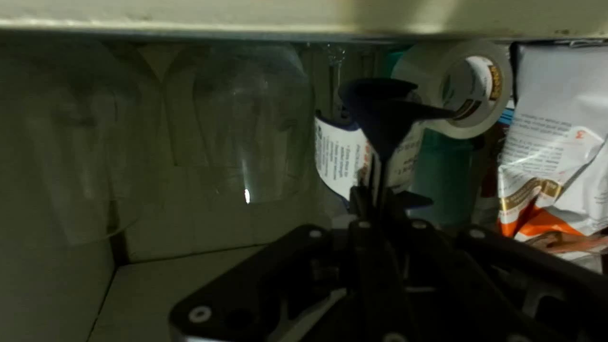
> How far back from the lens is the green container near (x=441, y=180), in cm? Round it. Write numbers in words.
twenty-eight centimetres
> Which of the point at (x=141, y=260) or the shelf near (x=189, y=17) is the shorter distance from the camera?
the shelf near (x=189, y=17)
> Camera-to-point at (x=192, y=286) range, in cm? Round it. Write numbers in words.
forty centimetres
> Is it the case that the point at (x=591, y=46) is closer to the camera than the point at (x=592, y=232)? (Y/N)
Y
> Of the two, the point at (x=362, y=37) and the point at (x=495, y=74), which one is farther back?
the point at (x=495, y=74)
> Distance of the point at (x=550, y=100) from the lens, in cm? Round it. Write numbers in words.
nineteen centimetres
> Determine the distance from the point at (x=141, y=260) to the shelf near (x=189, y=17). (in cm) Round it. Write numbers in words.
forty-one centimetres
